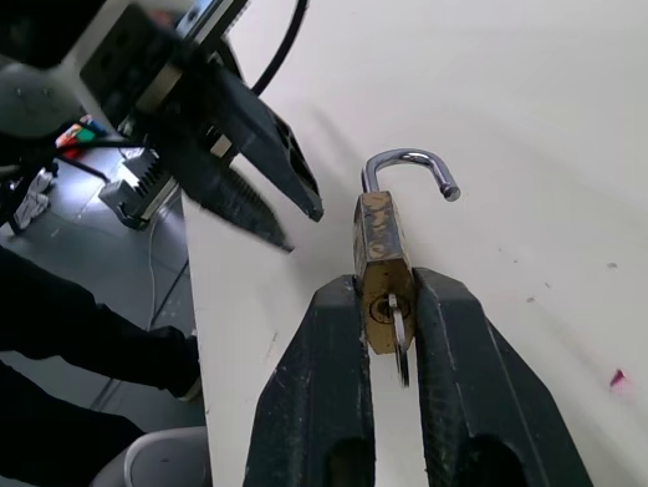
[INFO] depth reading for the padlock at column 379, row 270 (mm): 93
[INFO] distance from camera to pixel column 61, row 66 (mm): 164
[INFO] the key at column 401, row 339 range from camera (mm): 90
[INFO] more remote of pixel column 559, row 353 and pixel column 501, row 345: pixel column 559, row 353
[INFO] pixel column 618, row 384 distance to camera (mm): 165
[INFO] farther from lens, pixel column 244, row 120 or pixel column 300, row 404: pixel column 244, row 120
